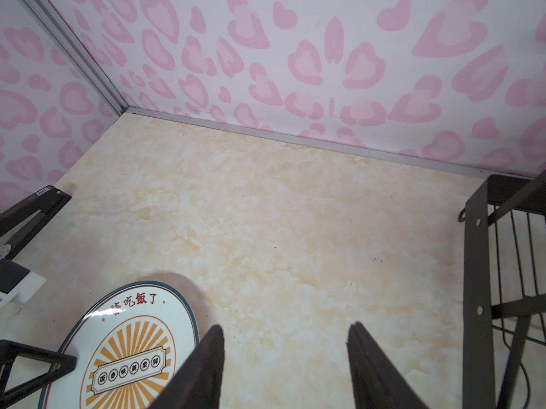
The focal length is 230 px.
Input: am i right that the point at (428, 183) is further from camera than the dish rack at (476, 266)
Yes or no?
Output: Yes
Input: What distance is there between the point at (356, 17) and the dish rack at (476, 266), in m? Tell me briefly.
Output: The distance separating the point at (356, 17) and the dish rack at (476, 266) is roughly 0.310 meters.
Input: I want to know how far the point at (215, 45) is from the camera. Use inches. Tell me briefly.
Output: The distance between the lens and the point at (215, 45) is 16.0 inches.
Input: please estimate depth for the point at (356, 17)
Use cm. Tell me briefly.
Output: Relative to the camera, the point at (356, 17) sits at a depth of 28.9 centimeters.
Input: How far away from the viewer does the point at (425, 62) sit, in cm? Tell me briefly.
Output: From the viewpoint of this photo, the point at (425, 62) is 29.3 centimeters away.
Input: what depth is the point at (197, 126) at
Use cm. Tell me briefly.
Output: From the lens, the point at (197, 126) is about 53.7 centimeters away.
